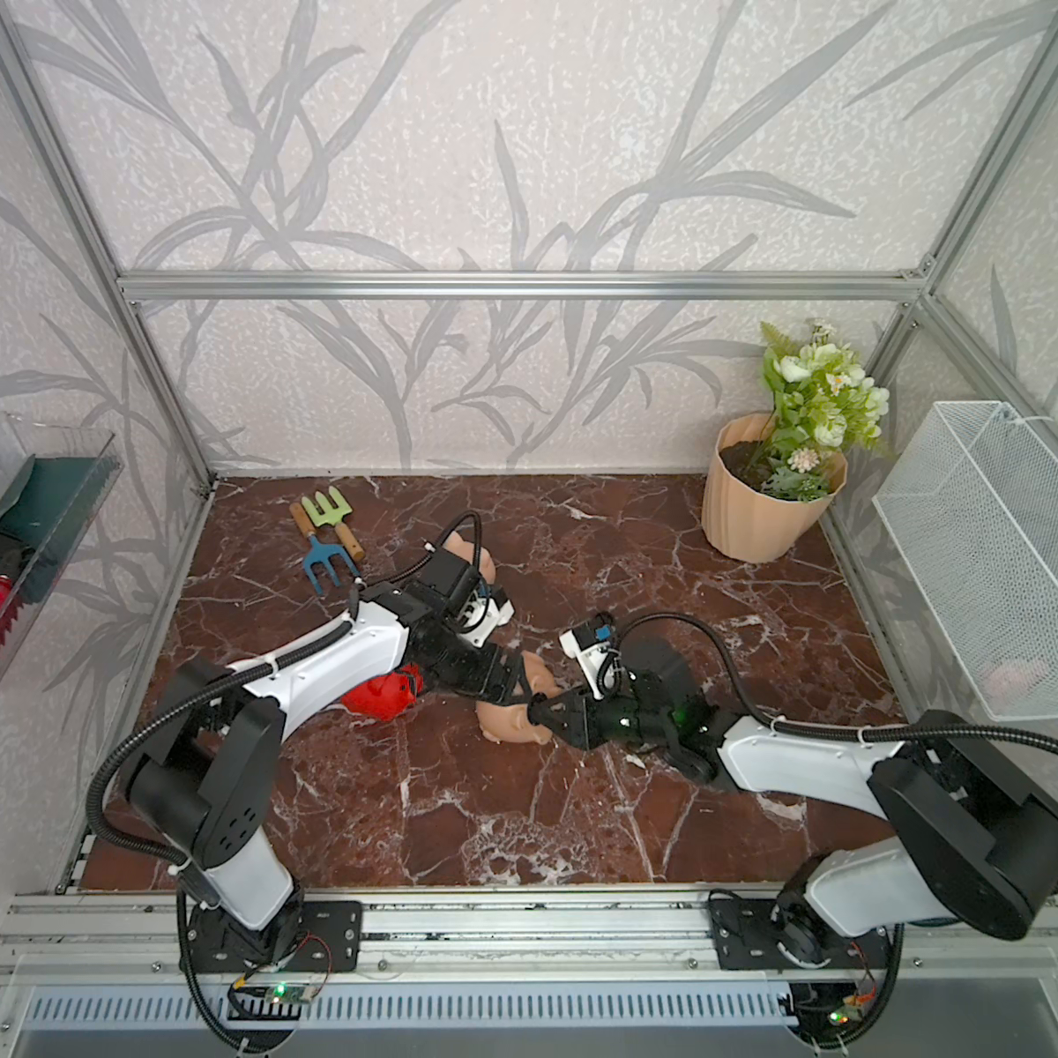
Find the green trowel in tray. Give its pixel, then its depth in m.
(49, 501), 0.769 m
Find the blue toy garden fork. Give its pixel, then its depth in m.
(316, 553), 1.100 m
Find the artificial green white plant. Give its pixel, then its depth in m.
(826, 405), 0.889 m
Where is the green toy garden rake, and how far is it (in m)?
(335, 515), 1.155 m
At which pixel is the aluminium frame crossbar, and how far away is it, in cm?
(140, 288), 94.9 cm
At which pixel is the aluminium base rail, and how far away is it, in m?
(630, 973), 0.731 m
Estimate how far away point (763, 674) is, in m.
0.97
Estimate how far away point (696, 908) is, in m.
0.78
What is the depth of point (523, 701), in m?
0.81
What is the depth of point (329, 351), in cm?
107.1
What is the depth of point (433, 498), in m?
1.20
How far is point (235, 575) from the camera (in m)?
1.09
